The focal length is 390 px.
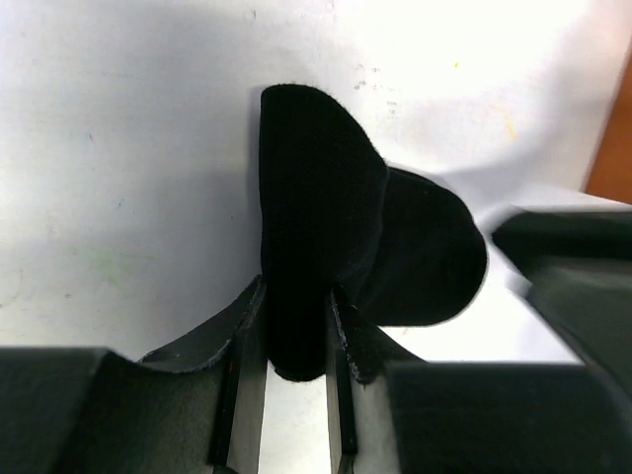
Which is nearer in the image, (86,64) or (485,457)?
(485,457)

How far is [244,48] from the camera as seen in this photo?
0.122 meters

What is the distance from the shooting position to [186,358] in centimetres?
7.2

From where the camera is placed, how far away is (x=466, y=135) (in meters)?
0.205

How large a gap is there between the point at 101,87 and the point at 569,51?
0.263 m

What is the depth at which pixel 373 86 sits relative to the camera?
157 mm

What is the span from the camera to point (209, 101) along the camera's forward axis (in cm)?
12.1

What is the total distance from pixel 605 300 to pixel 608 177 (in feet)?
0.920

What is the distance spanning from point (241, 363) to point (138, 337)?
0.067 metres

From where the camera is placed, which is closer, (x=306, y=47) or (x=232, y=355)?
(x=232, y=355)

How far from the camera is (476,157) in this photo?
0.714ft

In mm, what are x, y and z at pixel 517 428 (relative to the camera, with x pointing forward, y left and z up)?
(30, -16, -15)

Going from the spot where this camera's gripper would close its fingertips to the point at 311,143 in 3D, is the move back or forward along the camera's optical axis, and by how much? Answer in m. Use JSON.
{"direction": "back", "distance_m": 0.022}

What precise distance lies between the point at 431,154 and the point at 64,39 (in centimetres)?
15.5

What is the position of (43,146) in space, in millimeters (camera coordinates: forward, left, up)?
(101, 71, 24)

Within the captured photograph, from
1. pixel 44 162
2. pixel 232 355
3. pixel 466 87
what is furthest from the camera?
pixel 466 87

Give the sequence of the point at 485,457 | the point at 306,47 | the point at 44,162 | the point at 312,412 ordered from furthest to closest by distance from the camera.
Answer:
the point at 312,412 > the point at 306,47 > the point at 44,162 > the point at 485,457

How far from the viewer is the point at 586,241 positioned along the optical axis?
0.131m

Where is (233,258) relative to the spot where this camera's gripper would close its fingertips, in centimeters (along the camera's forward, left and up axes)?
(-0.2, 2.5, 1.1)

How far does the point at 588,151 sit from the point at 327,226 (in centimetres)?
28.0

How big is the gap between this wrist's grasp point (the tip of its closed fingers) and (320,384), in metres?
0.084

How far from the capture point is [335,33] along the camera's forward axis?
0.455 feet

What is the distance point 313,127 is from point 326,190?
0.068 feet

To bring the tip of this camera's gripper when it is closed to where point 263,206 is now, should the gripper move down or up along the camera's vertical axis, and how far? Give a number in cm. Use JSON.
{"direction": "up", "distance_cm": 2.9}

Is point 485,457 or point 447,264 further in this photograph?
point 447,264

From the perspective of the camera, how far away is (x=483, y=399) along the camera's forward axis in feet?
0.104

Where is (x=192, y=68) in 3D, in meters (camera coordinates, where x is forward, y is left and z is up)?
(0.115, 0.037, 0.051)
